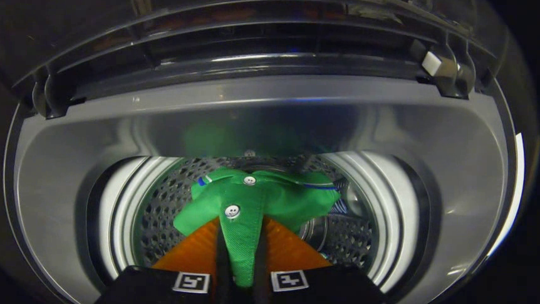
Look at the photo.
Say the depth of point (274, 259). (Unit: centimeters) 9.1 centimeters
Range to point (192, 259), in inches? 3.4 inches
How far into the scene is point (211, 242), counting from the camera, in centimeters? 10.5 centimeters
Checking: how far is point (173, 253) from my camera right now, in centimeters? 8.8 centimeters
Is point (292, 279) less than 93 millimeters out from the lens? yes
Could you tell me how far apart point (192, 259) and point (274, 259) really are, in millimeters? 41 millimeters
